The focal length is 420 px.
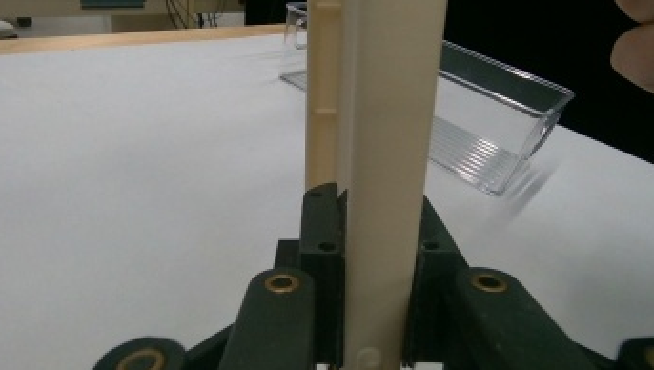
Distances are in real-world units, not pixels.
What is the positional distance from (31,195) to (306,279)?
215 millimetres

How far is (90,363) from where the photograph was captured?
6.06 inches

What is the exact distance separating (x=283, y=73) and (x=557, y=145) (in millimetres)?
304

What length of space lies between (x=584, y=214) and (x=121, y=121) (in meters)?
0.368

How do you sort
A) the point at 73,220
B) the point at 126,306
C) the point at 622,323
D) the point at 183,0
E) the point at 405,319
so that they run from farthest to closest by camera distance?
the point at 183,0 > the point at 622,323 > the point at 73,220 > the point at 126,306 > the point at 405,319

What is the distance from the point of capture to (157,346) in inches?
2.30

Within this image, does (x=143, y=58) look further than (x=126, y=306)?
Yes

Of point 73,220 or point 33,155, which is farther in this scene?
point 33,155

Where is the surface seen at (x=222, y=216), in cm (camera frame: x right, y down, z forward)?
(-6.1, 1.8, 23.9)

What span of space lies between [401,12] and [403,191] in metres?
0.027

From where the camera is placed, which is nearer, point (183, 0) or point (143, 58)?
point (143, 58)

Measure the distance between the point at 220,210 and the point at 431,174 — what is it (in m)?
0.175

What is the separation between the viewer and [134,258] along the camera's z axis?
0.200 m

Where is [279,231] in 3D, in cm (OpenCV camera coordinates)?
(-2.8, 2.7, 23.9)

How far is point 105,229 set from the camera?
0.693ft

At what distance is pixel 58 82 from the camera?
0.327 m

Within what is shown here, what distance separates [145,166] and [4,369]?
0.463ft

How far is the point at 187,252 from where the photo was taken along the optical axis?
0.690 feet

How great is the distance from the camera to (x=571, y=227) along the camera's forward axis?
31.4 centimetres

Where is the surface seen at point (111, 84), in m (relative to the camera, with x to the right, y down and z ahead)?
(-0.181, -0.084, 0.345)

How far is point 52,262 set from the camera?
0.615ft

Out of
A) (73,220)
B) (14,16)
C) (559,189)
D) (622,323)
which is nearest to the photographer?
(73,220)

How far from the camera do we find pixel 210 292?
193mm
